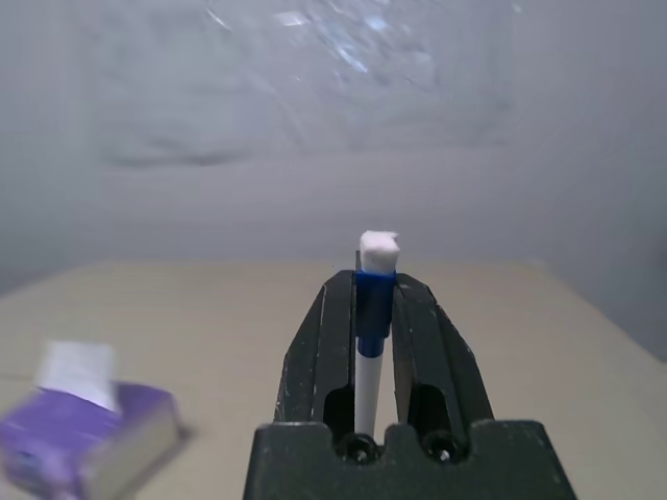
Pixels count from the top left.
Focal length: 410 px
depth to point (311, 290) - 84.9 cm.
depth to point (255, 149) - 140.9 cm.
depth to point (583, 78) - 122.0 cm.
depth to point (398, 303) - 11.0 cm.
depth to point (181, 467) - 37.1 cm.
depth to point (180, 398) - 48.0 cm.
